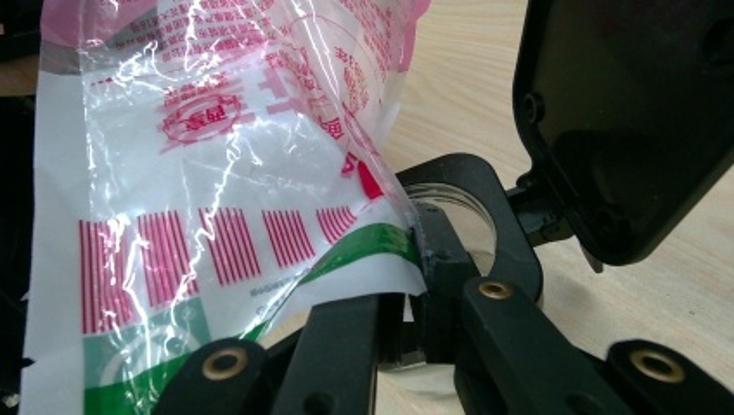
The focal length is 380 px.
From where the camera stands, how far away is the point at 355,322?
6.3 cm

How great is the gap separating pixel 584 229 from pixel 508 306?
6.0cm

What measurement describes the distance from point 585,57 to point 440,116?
7.84 inches

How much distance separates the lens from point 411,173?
159 mm

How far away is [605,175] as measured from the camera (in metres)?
0.10

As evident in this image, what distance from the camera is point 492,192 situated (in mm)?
139

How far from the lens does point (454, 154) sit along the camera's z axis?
155mm

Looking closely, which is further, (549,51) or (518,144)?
(518,144)

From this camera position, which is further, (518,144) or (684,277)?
(518,144)

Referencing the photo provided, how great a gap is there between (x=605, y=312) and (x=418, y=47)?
27.5 cm

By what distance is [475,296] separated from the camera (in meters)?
0.07

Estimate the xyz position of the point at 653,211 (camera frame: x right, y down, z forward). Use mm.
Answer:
(62, 1, 81)

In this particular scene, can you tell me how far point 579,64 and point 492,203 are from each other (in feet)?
0.18

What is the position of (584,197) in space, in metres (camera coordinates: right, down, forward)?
(0.063, -0.003, 0.109)

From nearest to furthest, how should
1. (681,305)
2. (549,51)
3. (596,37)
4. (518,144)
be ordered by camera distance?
1. (596,37)
2. (549,51)
3. (681,305)
4. (518,144)

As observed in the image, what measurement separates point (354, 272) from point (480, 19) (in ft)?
1.11

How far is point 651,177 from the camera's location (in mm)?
79

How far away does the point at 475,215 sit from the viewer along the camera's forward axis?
0.15m

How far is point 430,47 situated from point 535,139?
25.0 centimetres

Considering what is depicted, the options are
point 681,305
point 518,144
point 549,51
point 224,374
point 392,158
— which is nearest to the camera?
point 224,374

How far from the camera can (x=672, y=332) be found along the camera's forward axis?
0.16 m

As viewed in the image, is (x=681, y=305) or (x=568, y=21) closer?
(x=568, y=21)

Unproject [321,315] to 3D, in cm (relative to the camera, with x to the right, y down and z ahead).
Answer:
(-0.8, 1.9, 6.5)
